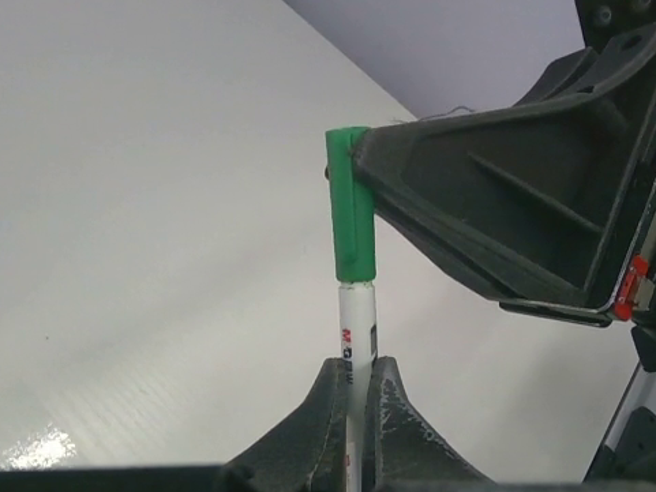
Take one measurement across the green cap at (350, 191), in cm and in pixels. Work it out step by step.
Physical size ≈ 3.9 cm
Edges: (346, 129), (358, 281)
Apparent size = sqrt((358 - 346)^2 + (281 - 129)^2) = 152 px
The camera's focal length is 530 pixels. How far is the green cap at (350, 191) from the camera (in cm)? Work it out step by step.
Distance from the camera = focal length * physical size / apparent size = 530 * 3.9 / 152 = 13.6 cm
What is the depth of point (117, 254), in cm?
37.6
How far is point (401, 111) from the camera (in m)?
0.682
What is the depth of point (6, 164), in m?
0.383
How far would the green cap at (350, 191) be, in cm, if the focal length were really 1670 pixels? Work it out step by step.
Distance from the camera = focal length * physical size / apparent size = 1670 * 3.9 / 152 = 42.8 cm
